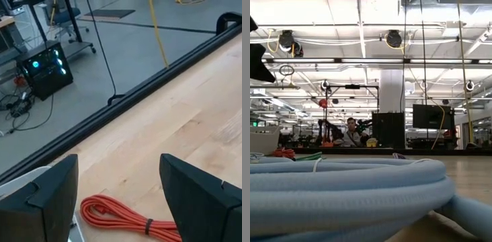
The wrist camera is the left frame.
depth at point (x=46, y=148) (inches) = 15.0
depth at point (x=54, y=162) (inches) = 14.8
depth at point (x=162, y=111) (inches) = 16.6
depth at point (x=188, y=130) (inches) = 14.6
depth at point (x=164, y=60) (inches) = 101.6
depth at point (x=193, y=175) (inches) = 3.3
